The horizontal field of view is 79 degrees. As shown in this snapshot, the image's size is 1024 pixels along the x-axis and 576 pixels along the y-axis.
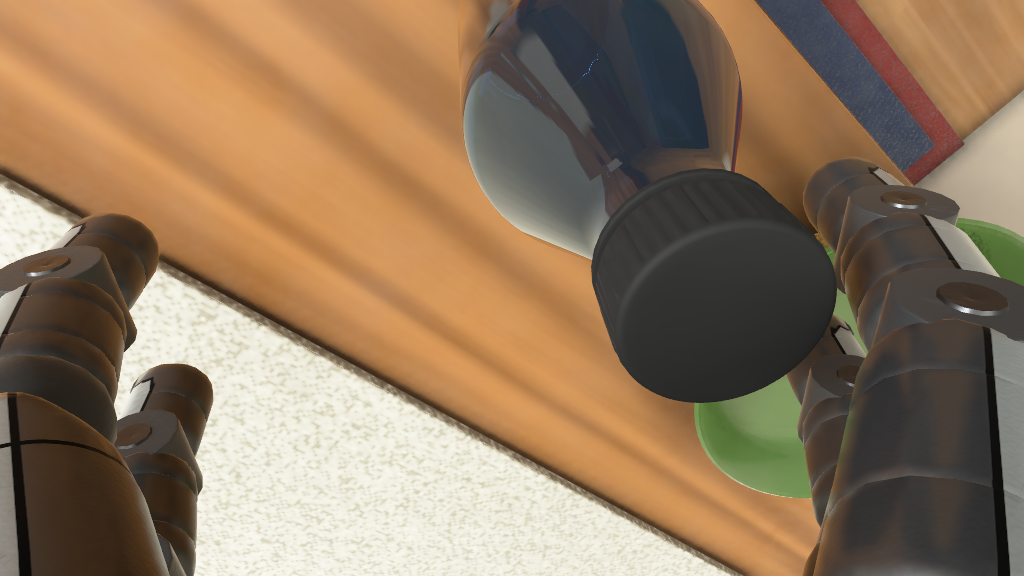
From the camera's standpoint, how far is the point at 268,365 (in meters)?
0.338

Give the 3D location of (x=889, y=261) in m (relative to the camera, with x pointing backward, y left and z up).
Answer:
(-0.088, -0.054, 0.004)

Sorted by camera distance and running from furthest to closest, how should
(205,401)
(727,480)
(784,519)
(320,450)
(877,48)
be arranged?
1. (877,48)
2. (784,519)
3. (727,480)
4. (320,450)
5. (205,401)

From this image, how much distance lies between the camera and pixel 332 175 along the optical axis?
0.969 feet

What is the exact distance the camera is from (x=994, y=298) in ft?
0.242

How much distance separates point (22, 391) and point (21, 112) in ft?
0.878

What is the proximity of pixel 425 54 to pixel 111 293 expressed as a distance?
0.197m

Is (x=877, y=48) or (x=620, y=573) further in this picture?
(x=877, y=48)

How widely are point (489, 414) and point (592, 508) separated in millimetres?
108

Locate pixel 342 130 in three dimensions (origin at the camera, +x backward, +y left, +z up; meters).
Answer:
(-0.284, 0.078, 0.072)

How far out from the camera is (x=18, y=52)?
0.840 feet

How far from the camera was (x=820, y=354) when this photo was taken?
0.426 ft

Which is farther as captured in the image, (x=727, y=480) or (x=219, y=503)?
(x=727, y=480)

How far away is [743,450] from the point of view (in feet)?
1.231

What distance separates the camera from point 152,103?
0.271 meters

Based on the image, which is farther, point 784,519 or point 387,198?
point 784,519

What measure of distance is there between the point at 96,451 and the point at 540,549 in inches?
16.69

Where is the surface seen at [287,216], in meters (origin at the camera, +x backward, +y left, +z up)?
(-0.305, 0.111, 0.035)

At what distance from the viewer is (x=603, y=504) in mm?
430

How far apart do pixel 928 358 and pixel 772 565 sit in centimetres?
51.6

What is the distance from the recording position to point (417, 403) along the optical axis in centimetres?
36.7

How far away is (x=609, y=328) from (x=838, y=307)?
1.054 ft

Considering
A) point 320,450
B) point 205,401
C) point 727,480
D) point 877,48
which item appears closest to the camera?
point 205,401
